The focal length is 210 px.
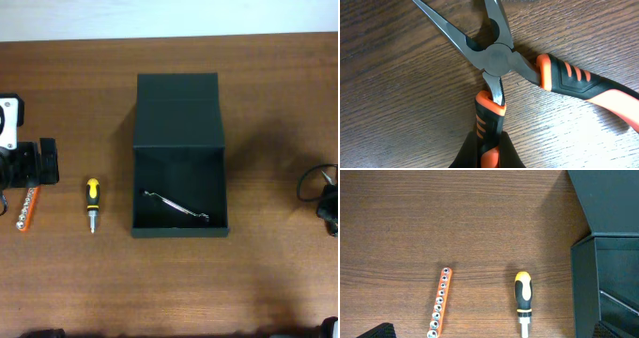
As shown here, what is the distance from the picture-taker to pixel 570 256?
14.94 inches

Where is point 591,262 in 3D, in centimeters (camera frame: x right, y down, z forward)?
(15.4, 1.3, 30.9)

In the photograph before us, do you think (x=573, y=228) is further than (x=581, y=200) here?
Yes

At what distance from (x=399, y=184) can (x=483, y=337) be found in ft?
1.072

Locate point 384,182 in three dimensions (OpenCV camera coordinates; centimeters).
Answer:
(-20.3, -13.8, 40.9)

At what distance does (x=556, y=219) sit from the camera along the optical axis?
15.53 inches

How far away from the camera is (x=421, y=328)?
357 millimetres

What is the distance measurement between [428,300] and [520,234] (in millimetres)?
204

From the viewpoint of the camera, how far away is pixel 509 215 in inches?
15.58

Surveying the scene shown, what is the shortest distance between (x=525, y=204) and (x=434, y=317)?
0.262m

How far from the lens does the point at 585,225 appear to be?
0.392 metres

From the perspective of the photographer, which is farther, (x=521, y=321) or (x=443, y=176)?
(x=443, y=176)

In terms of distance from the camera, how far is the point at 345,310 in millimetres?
363

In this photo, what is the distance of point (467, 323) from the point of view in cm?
35.8

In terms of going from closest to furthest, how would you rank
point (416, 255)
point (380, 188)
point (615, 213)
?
point (615, 213), point (416, 255), point (380, 188)

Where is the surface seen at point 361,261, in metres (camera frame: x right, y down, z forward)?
(-0.230, 0.015, 0.379)

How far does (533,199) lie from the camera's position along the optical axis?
0.402m

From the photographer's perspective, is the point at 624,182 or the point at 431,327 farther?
the point at 624,182

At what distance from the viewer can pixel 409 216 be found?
39.6cm

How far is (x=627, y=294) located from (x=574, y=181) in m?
0.229

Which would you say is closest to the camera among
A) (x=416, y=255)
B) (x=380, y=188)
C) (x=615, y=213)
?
(x=615, y=213)

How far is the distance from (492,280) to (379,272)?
0.667ft

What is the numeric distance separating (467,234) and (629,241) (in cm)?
27.6
